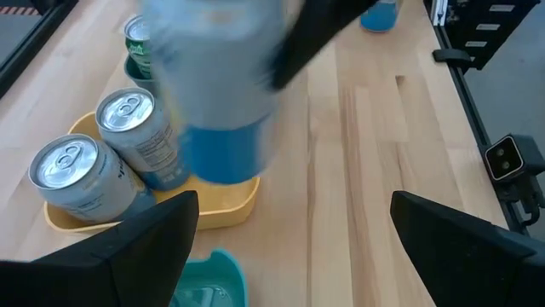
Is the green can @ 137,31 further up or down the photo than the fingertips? up
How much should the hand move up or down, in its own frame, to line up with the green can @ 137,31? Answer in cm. 8.3 centimetres up
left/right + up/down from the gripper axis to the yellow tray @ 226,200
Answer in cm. 7.1 centimetres left, 11.2 centimetres down
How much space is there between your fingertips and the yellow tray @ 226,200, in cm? about 24.2 centimetres
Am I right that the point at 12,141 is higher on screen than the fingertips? yes
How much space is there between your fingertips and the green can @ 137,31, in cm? about 31.6 centimetres
